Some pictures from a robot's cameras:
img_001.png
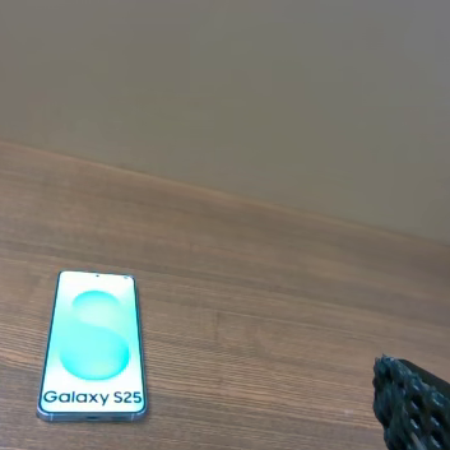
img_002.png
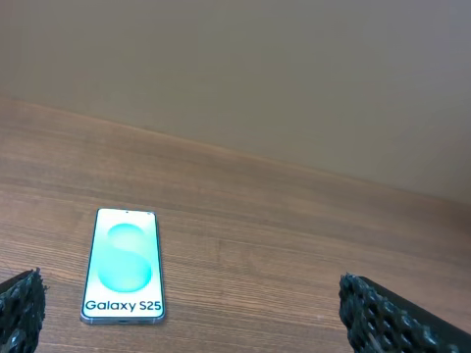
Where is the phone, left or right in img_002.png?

left

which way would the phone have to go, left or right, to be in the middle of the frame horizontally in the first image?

right

